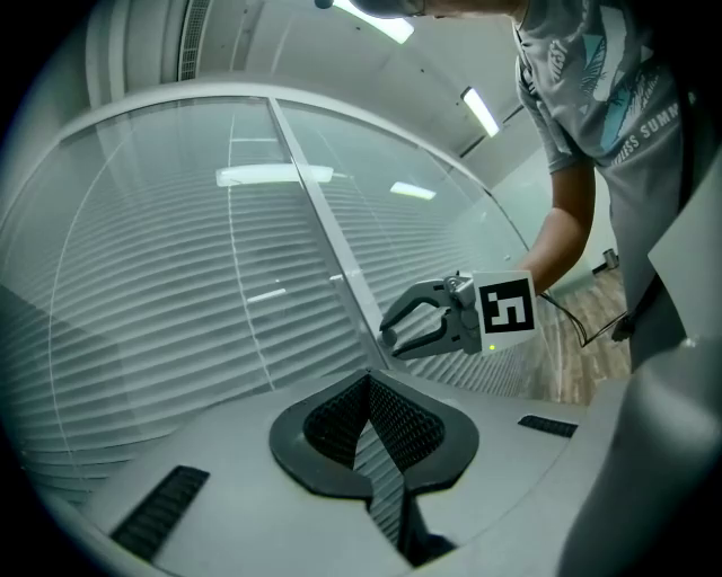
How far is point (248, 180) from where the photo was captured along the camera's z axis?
312mm

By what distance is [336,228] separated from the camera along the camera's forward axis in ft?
1.205

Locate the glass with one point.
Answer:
[296, 310]

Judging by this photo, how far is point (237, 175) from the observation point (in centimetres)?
30.4

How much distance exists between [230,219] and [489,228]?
4.920 feet

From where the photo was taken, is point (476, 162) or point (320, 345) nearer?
point (320, 345)

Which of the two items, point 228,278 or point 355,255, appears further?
point 355,255

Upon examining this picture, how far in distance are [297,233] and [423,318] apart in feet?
1.052

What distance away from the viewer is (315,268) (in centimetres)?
30.2

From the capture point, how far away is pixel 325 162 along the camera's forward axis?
0.474 m

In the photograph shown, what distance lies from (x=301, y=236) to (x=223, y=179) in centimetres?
24.6

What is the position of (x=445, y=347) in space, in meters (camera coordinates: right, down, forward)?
(0.107, 0.081, 0.209)

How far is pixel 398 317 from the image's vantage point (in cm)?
24.2

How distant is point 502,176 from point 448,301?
15.752 ft

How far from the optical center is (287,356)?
0.220 m

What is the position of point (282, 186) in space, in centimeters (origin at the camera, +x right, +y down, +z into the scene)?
(-19.6, -24.1, 34.9)

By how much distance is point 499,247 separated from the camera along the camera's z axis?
101.9cm

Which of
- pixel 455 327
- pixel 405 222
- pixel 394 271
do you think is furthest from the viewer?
pixel 405 222
